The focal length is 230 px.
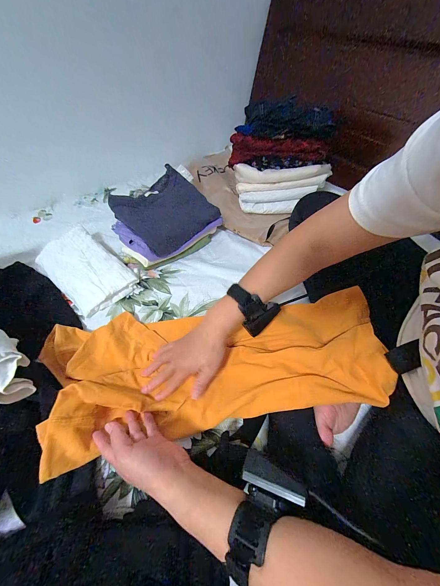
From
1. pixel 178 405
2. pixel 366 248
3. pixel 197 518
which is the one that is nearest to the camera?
pixel 197 518

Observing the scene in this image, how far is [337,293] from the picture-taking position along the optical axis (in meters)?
0.449

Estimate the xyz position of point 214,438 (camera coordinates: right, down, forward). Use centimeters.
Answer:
(-0.8, 23.4, 35.2)

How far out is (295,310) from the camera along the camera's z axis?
1.533ft

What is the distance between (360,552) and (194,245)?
0.572 metres

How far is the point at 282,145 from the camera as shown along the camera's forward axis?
60.0 cm

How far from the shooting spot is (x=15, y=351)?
339 millimetres

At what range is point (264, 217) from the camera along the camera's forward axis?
0.681m

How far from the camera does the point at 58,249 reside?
22.03 inches

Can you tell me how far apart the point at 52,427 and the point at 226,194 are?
0.690 meters

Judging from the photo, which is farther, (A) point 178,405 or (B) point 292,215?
(B) point 292,215

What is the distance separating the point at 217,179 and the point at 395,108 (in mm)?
454

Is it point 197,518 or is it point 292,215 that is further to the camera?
point 292,215

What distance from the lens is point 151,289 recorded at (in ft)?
1.770

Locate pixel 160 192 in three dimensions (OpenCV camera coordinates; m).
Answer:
(-0.153, -0.258, 0.597)

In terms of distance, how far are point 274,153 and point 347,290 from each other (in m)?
0.413

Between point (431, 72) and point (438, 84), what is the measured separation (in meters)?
0.031

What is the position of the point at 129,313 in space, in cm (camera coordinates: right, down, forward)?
(-19.5, 4.5, 48.8)

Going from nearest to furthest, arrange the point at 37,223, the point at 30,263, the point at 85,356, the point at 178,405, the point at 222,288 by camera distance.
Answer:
the point at 178,405 → the point at 85,356 → the point at 222,288 → the point at 30,263 → the point at 37,223

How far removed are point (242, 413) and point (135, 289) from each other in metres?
0.362

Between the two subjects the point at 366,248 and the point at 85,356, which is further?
the point at 85,356

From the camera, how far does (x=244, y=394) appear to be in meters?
0.366

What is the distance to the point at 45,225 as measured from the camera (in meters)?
0.701
